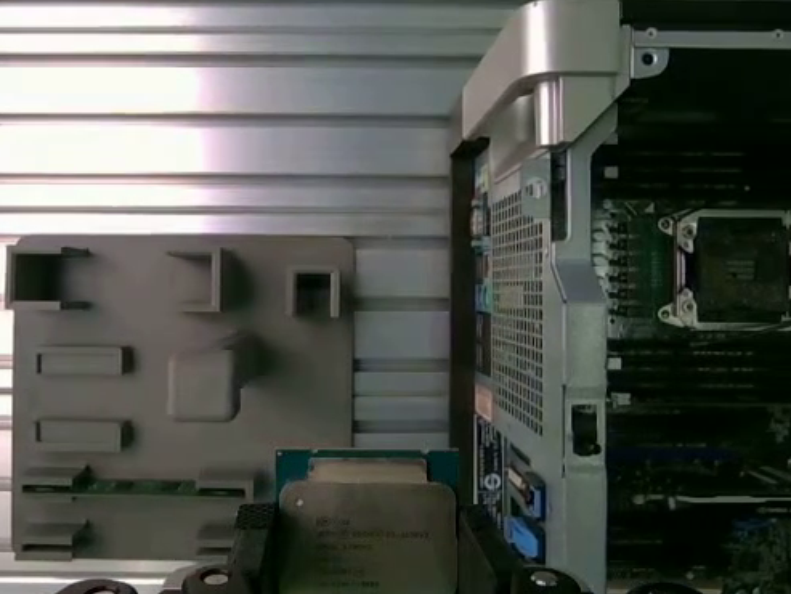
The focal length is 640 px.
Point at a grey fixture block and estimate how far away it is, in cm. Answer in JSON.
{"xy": [228, 370], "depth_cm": 26.9}
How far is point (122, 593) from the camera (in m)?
0.103
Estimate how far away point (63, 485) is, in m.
0.384
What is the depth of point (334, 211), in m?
0.415
